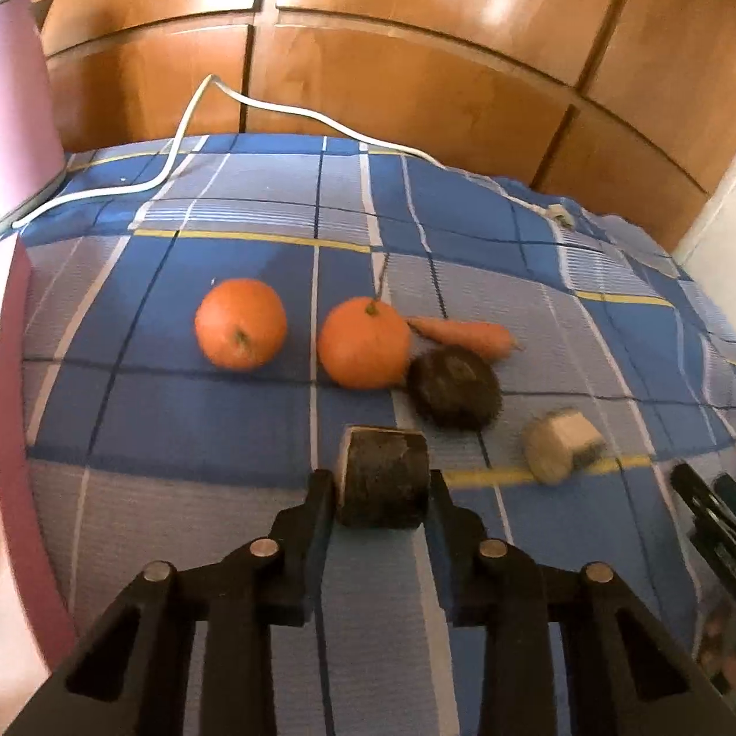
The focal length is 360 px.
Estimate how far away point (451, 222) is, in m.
0.275
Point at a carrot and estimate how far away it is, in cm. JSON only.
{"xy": [466, 335], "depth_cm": 18.4}
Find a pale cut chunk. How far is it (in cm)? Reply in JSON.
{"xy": [561, 444], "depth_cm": 13.8}
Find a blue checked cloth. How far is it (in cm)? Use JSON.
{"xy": [205, 411], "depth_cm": 13.7}
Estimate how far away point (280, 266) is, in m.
0.198
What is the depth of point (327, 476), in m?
0.111
